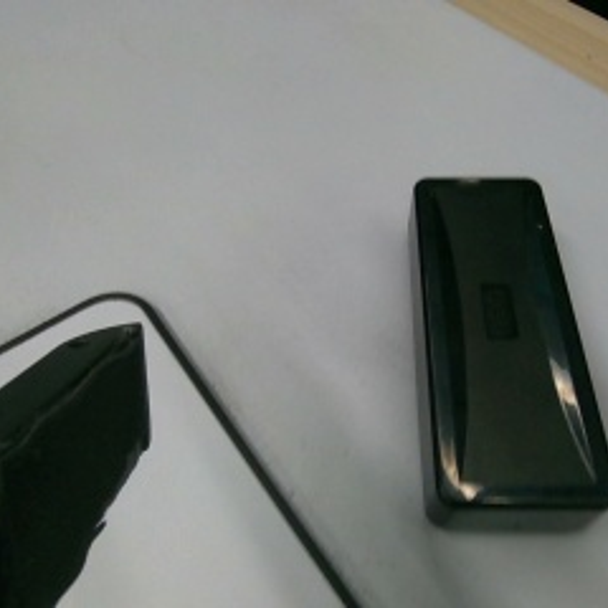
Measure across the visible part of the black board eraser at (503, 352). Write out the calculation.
Physical size ≈ 4.9 cm
Edge pixels: (418, 357), (580, 348)
Apparent size = sqrt((580 - 418)^2 + (357 - 348)^2) = 162 px
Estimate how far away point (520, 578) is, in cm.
15.8
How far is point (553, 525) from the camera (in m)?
0.157
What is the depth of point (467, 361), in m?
0.167
